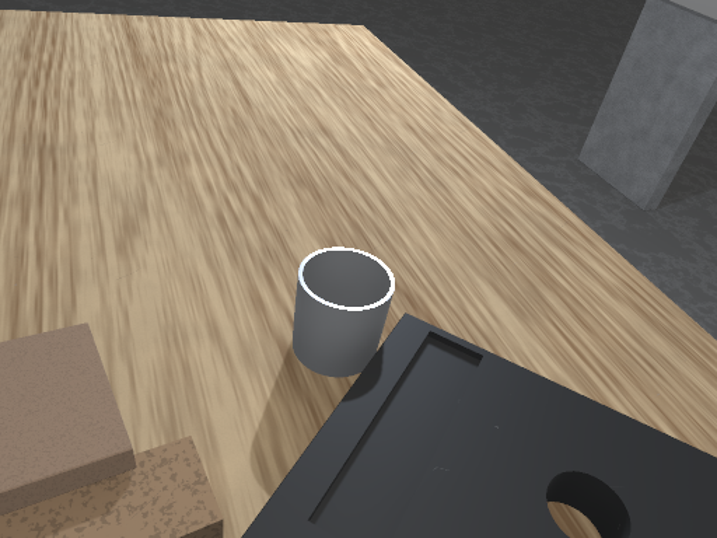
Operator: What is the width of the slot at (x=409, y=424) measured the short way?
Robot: roughly 32 mm
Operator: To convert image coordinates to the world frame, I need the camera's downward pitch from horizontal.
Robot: roughly 38 degrees
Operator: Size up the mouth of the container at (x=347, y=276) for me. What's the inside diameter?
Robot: roughly 47 mm
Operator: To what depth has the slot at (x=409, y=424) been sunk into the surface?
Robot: roughly 4 mm
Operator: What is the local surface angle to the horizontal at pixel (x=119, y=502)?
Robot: roughly 0 degrees
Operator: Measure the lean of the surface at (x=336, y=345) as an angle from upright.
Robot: roughly 2 degrees
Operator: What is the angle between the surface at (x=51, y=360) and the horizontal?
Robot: roughly 19 degrees
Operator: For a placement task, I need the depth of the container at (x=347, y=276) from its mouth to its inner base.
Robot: roughly 49 mm
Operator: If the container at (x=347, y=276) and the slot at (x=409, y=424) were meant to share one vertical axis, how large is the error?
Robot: roughly 79 mm
